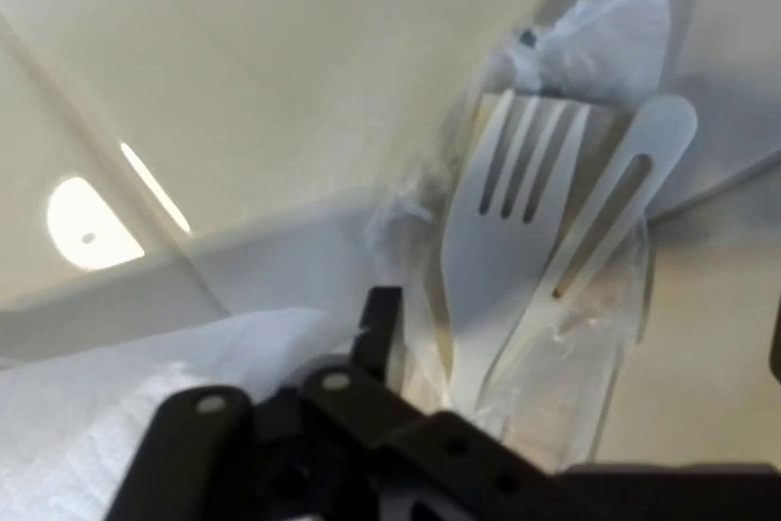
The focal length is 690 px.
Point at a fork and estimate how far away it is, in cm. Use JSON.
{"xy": [501, 235], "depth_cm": 17.0}
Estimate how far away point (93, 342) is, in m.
0.186
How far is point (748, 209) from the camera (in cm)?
16.4
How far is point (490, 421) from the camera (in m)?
0.188
